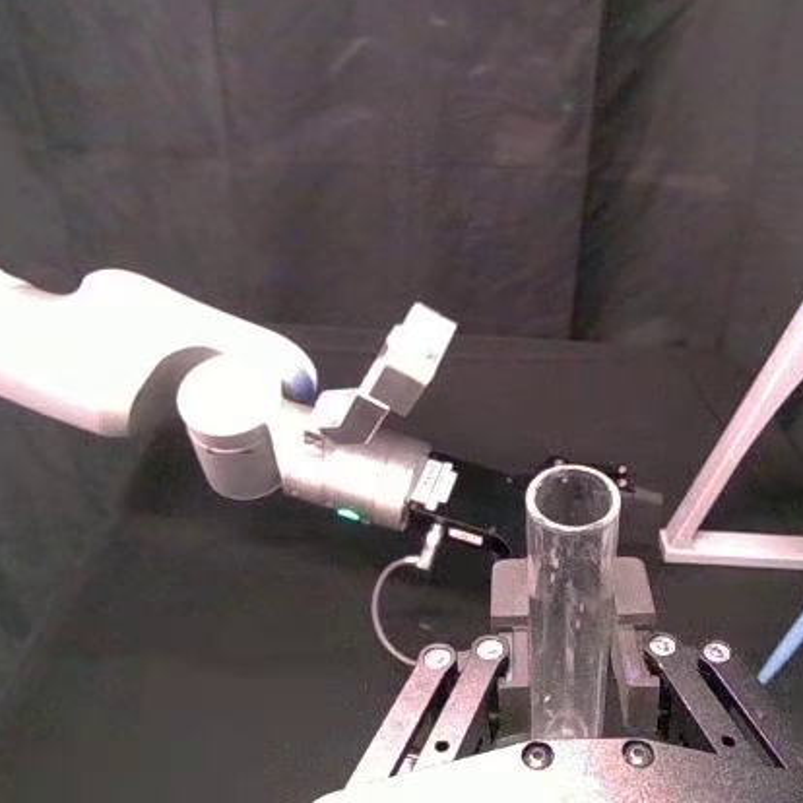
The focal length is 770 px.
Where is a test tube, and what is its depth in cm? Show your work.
Pixel: (571, 501)
Endpoints: (530, 602), (613, 602)
Apparent span = 613 - 530 = 83 px
Actual span ~ 1.8 cm
Distance = focal length * actual span / apparent span = 770 * 1.8 / 83 = 16.7 cm
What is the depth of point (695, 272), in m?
0.887
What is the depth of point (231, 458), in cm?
45.9
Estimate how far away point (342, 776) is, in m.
0.424
